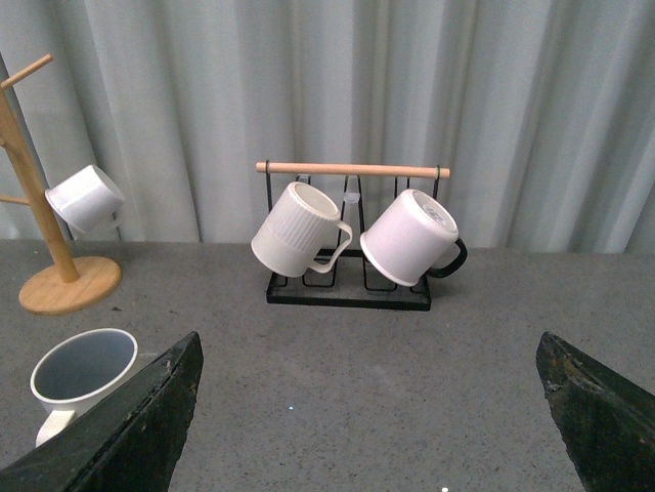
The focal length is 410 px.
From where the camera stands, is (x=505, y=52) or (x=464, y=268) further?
(x=464, y=268)

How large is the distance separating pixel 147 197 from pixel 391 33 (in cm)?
45.2

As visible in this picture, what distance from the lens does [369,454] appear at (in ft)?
1.222

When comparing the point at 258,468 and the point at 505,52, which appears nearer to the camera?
the point at 258,468

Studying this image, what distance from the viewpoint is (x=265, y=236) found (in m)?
0.507

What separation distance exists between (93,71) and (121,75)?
2.57 inches

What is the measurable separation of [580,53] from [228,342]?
61.6 centimetres

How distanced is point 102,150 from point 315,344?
471 millimetres

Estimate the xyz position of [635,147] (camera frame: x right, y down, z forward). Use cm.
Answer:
(46.2, -15.6, 60.8)

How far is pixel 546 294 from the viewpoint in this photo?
0.583 metres

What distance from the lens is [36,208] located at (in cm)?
52.4

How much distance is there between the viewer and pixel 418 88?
58.4 cm

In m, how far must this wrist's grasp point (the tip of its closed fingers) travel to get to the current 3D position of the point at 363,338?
0.415

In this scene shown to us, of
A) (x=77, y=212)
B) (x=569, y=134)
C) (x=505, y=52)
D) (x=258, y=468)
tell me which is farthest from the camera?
(x=569, y=134)

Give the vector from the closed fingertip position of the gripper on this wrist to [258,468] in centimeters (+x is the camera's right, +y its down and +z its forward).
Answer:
(-7.0, 17.2, 26.1)

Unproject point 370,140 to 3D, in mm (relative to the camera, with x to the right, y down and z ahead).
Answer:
(68, -173, 642)

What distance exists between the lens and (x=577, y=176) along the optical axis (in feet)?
2.057

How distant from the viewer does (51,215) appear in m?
0.540

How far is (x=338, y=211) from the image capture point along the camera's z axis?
0.513m

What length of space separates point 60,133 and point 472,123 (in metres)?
0.622

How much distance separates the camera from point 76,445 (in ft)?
0.207

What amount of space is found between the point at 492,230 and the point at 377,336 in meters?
0.316

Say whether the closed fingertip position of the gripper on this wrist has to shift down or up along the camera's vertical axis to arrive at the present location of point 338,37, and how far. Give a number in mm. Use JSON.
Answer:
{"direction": "up", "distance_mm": 308}

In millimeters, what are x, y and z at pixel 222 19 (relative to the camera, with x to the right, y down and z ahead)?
(-137, -301, 527)

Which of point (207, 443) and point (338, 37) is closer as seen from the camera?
point (207, 443)

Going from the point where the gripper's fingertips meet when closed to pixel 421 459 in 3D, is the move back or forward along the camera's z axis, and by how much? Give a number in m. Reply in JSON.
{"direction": "forward", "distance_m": 0.268}

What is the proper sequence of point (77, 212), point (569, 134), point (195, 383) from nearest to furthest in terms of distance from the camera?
point (195, 383) < point (77, 212) < point (569, 134)
